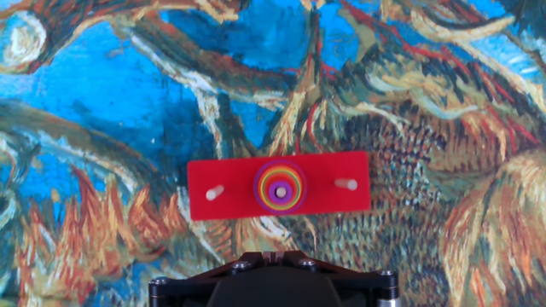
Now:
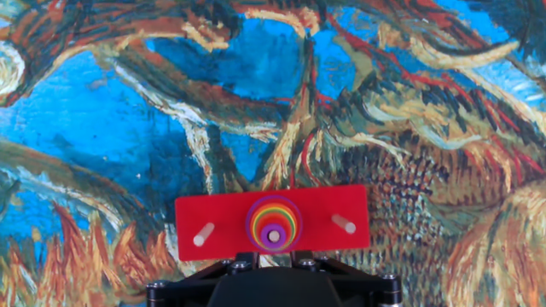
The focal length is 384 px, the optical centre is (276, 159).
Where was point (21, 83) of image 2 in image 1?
[43, 52]
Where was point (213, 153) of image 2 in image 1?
[223, 120]
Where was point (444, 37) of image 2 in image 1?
[442, 11]
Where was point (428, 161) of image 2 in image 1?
[427, 130]
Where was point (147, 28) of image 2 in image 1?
[161, 0]
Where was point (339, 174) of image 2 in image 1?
[342, 142]
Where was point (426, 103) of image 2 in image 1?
[425, 74]
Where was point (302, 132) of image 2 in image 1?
[307, 101]
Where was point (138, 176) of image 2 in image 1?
[152, 141]
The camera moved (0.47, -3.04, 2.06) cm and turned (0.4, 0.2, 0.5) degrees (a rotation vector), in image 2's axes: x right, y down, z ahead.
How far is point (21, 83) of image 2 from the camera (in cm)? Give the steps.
Match in image 1: (43, 52)
Lens distortion: small
Corrected for the turn = (43, 52) rotated by (-0.4, -0.2, -0.5) degrees = (41, 57)
Parallax in y = 57 − 83 = -26 px
Pixels from centre = 57 − 159 = -102 px
Depth = (focal length × move down − pixels from centre × move ahead) ÷ parallax = (384 × (-3.04) − (-102) × 2.06) ÷ (-26) = (-1167.36 − (-210.12)) ÷ (-26) = -957.24 ÷ (-26) = 36.8 cm
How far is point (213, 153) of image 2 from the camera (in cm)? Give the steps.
Match in image 1: (223, 120)
Lens distortion: small
Corrected for the turn = (223, 120) rotated by (-0.4, -0.2, -0.5) degrees = (221, 123)
Parallax in y = 123 − 153 = -30 px
Pixels from centre = 123 − 159 = -36 px
Depth = (focal length × move down − pixels from centre × move ahead) ÷ parallax = (384 × (-3.04) − (-36) × 2.06) ÷ (-30) = (-1167.36 − (-74.16)) ÷ (-30) = -1093.2 ÷ (-30) = 36.4 cm
